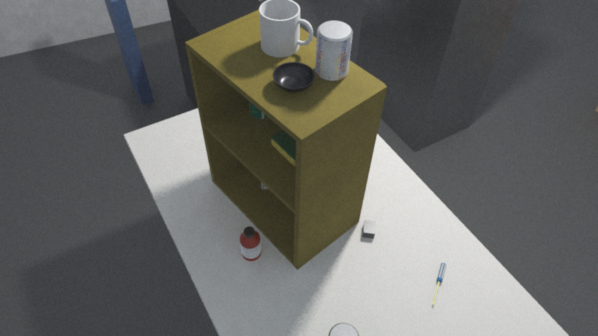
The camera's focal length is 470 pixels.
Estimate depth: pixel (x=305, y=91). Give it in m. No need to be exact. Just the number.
1.0

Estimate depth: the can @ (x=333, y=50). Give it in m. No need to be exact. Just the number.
1.0

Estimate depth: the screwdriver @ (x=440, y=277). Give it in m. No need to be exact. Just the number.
1.3

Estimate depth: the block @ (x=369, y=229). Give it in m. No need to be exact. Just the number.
1.4

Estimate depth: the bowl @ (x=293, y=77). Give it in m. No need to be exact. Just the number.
1.1

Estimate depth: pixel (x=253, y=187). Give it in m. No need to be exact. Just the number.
1.5

